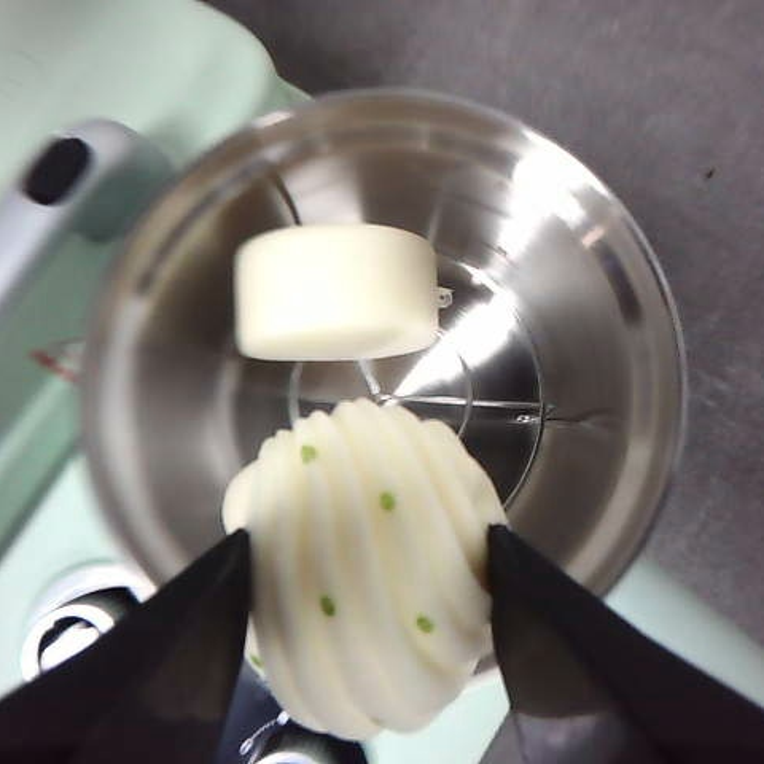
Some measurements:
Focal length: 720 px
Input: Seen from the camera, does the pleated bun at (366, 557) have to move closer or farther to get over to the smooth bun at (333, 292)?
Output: farther
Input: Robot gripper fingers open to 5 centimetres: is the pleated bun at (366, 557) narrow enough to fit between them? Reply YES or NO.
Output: YES
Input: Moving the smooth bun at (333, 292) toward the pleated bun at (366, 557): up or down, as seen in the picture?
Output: down
